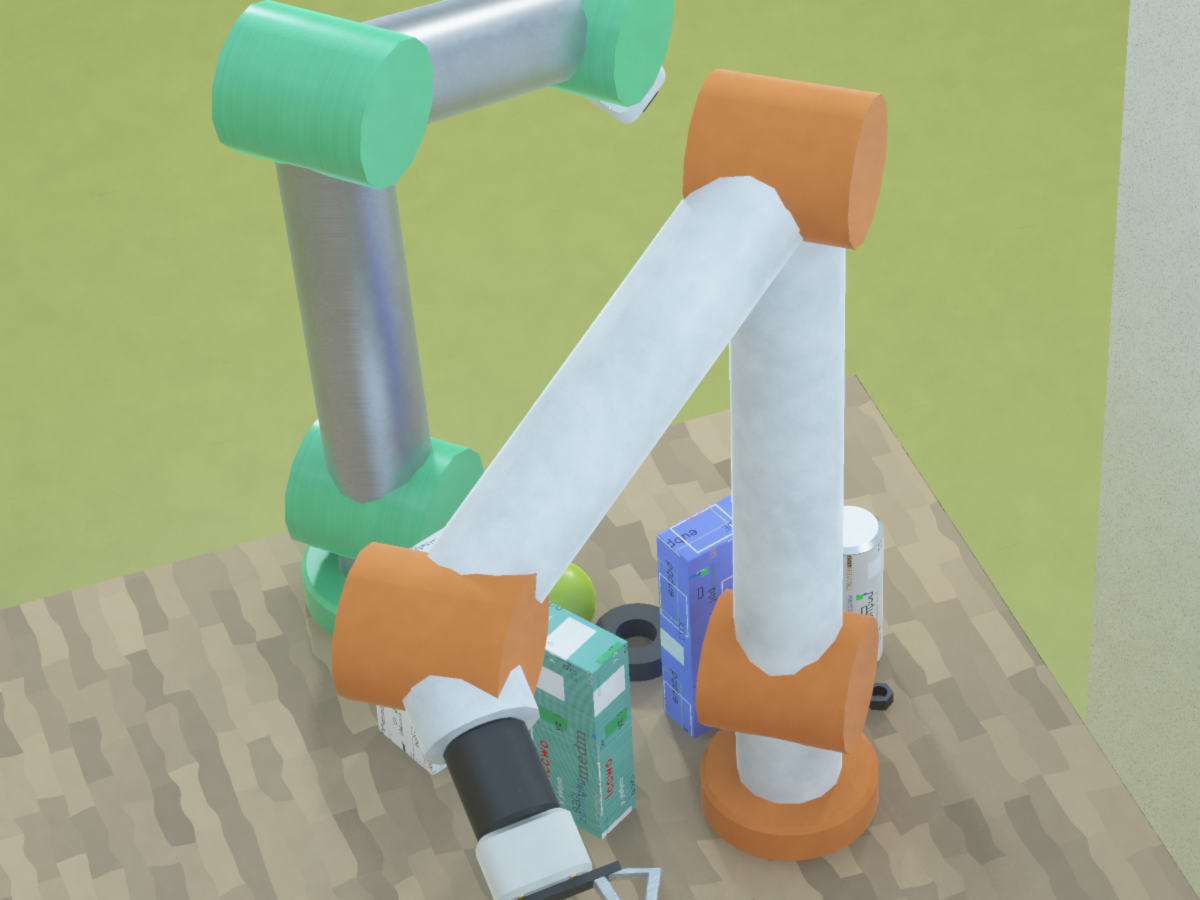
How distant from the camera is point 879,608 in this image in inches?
114.81

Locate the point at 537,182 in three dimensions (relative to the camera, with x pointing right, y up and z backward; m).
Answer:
(-0.078, 0.332, -4.776)

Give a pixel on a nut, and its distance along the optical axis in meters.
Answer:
(883, 701), 2.913 meters

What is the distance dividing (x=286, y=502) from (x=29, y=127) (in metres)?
2.065

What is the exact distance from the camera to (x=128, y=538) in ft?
14.166

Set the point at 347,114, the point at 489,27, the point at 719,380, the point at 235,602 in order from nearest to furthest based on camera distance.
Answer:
the point at 347,114 → the point at 489,27 → the point at 235,602 → the point at 719,380

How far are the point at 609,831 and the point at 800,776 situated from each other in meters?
0.154

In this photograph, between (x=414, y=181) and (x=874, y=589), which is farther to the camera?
(x=414, y=181)

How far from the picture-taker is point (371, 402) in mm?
2845

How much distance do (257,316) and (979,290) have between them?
86.3 cm

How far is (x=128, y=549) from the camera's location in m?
4.304

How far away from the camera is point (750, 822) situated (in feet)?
9.161

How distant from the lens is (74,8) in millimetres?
5099

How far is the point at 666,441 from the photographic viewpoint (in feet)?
10.366

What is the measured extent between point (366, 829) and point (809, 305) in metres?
0.596

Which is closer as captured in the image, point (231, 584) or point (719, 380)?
point (231, 584)

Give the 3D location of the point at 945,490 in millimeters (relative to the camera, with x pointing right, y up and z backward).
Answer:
(388, -46, -4322)

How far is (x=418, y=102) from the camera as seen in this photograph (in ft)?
8.848
